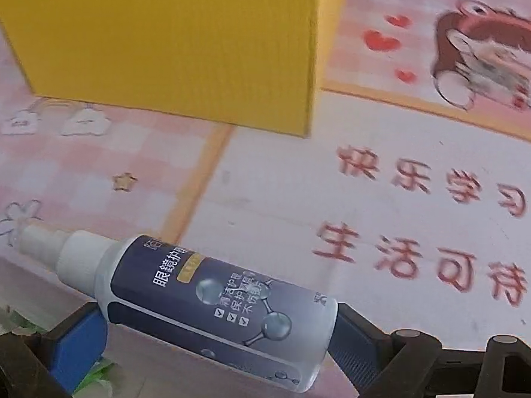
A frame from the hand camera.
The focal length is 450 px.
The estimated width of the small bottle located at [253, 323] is 2.7 cm.
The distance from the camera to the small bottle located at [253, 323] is 11.5 cm.
